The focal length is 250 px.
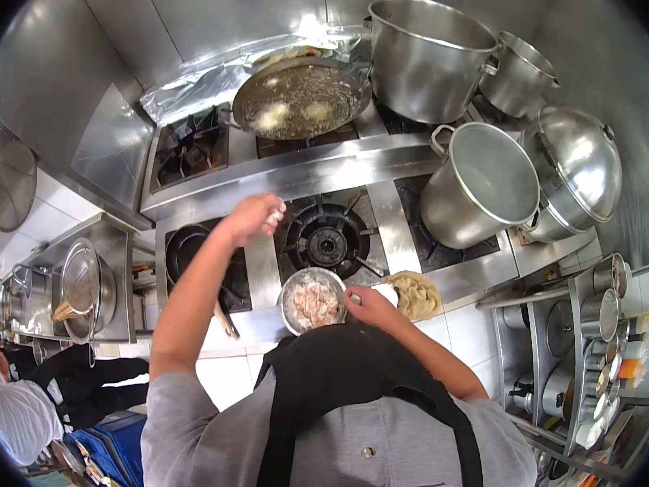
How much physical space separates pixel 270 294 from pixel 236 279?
0.372 feet

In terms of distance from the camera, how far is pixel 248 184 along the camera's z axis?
786 mm

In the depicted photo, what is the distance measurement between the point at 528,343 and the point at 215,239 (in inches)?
65.41

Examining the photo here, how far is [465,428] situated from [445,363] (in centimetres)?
20.4

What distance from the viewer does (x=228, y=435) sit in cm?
16.8

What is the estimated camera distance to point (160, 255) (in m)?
0.71

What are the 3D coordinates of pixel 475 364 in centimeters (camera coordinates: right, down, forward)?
(97.8, 79.1, 126.7)

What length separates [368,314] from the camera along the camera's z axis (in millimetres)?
482

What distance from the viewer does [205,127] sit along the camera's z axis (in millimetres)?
736

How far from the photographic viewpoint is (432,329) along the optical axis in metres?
1.33

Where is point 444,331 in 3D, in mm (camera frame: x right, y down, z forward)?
(720, 533, 1314)

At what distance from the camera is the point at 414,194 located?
0.73m

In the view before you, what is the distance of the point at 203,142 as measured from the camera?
808 mm

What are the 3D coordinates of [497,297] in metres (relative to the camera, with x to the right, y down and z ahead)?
(1.142, 0.362, 1.329)

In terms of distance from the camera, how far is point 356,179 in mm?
762

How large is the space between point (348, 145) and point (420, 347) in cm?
65.8

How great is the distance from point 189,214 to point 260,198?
47.5 centimetres

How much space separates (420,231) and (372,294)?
0.33m
